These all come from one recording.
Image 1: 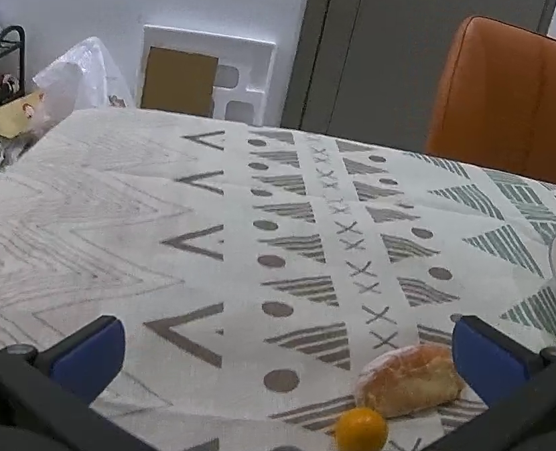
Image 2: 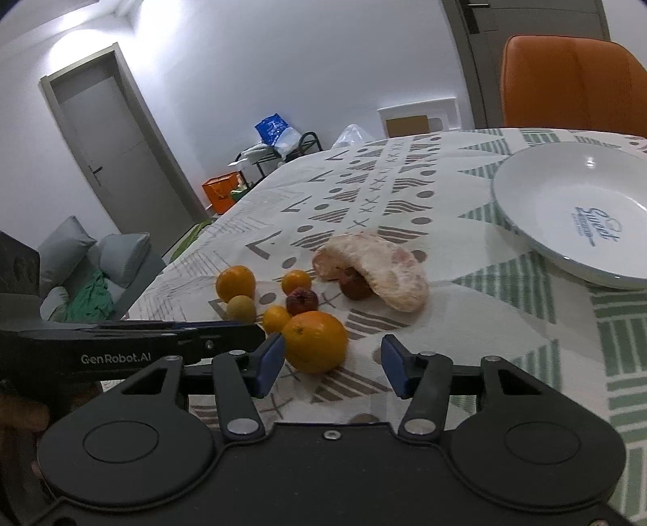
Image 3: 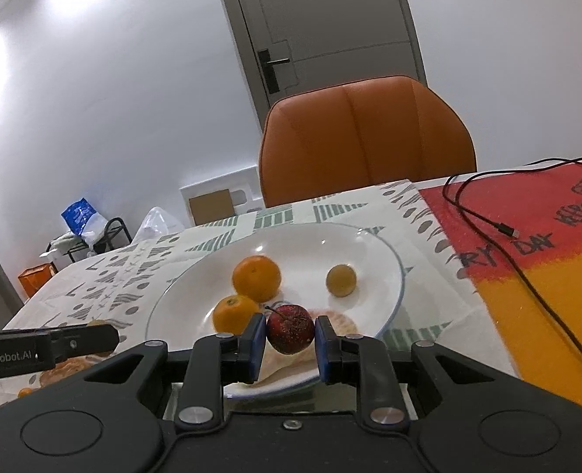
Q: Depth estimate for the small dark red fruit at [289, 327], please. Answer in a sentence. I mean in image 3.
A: The camera is separated from the small dark red fruit at [289, 327] by 126 mm.
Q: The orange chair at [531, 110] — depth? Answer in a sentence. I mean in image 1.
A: Looking through the camera, the orange chair at [531, 110] is about 761 mm away.
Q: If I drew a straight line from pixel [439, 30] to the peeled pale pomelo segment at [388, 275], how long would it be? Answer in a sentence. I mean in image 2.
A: Taking depth into account, pixel [439, 30] and the peeled pale pomelo segment at [388, 275] are 1570 mm apart.
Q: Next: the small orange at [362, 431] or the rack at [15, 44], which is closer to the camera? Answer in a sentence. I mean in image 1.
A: Between the small orange at [362, 431] and the rack at [15, 44], the one closer to the camera is the small orange.
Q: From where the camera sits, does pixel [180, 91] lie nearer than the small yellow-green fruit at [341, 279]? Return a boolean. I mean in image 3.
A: False
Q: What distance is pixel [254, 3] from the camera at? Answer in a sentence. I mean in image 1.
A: The camera is separated from pixel [254, 3] by 1535 mm.
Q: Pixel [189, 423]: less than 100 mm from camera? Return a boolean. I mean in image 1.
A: False
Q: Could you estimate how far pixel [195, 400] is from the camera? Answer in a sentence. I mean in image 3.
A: Pixel [195, 400] appears at a camera distance of 60 mm.
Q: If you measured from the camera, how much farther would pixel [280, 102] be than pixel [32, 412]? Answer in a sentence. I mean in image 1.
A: Measured from the camera, pixel [280, 102] sits behind pixel [32, 412] by 1642 mm.
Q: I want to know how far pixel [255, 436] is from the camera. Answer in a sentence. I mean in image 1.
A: Pixel [255, 436] appears at a camera distance of 220 mm.
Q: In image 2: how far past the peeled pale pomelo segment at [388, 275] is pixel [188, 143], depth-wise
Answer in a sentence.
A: Depth-wise, pixel [188, 143] exceeds the peeled pale pomelo segment at [388, 275] by 2134 mm.
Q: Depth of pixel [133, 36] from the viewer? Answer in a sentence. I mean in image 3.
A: Looking through the camera, pixel [133, 36] is about 1365 mm away.
